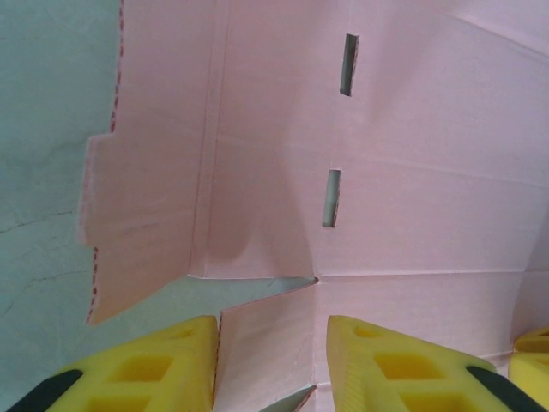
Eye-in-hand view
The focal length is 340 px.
Question: Which of these is closer to the viewer: pixel <89, 379> or the paper box at <266, 343>?
Answer: Pixel <89, 379> is closest.

Question: What depth would a depth sensor at the camera report for pixel <189, 181>, in inches?
Answer: Maybe 3.8 inches.

Question: Find the depth of pixel <457, 18>. I need it in inches.
Answer: Looks like 5.4 inches.

Question: Tell me which of pixel <195, 269> and pixel <454, 341> is more distant from the lens.
Answer: Pixel <454, 341>.

Question: What's the depth of pixel <239, 313> in this frame, in inches?
Answer: It's 4.0 inches away.

Question: Can you tell how far pixel <155, 117> is from the camera, in inches?
Answer: Roughly 3.6 inches from the viewpoint.

